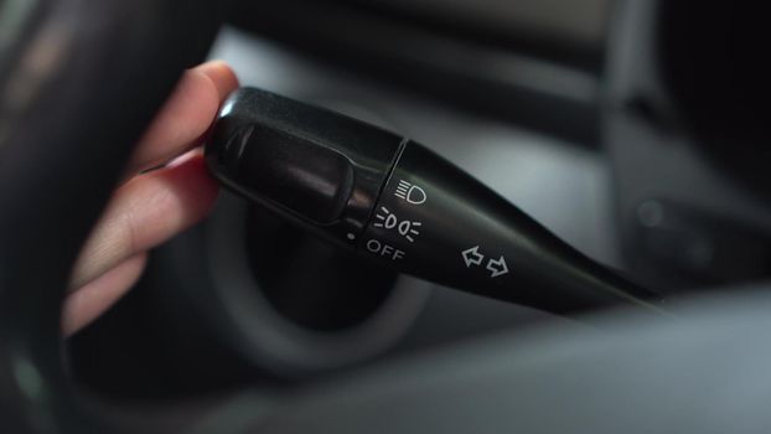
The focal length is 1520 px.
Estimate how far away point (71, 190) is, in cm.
27.5
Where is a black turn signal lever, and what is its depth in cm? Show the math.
Location: (403, 207)
Edges: (213, 125), (660, 311)
Size in the image = sqrt((660 - 213)**2 + (311 - 125)**2) = 484 px
Physical size ~ 10.5 cm
Depth = focal length * physical size / size in the image = 1520 * 10.5 / 484 = 33.0 cm
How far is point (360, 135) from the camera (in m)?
0.33
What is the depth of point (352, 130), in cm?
33.0
